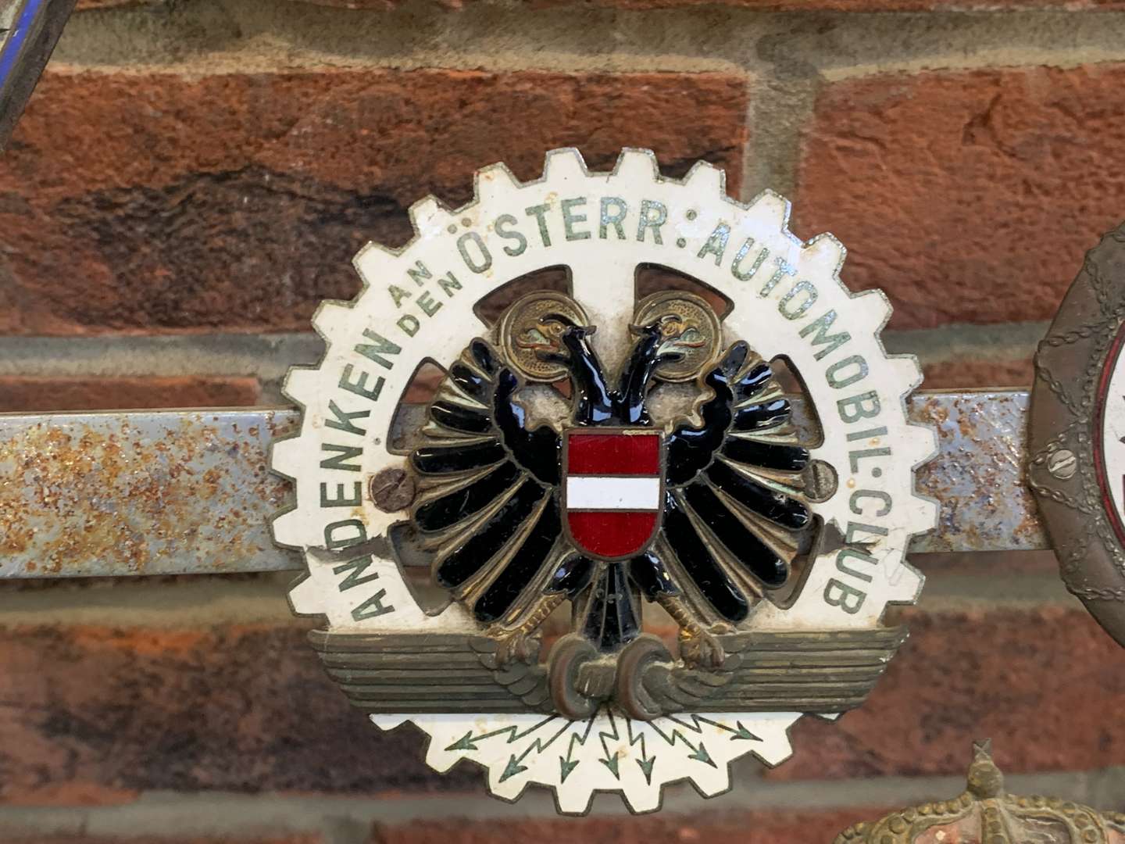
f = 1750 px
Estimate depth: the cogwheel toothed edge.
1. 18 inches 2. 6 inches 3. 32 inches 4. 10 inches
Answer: 4
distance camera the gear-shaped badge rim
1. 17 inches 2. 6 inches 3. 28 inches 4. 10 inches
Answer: 4
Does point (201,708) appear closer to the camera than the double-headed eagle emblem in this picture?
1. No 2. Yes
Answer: 1
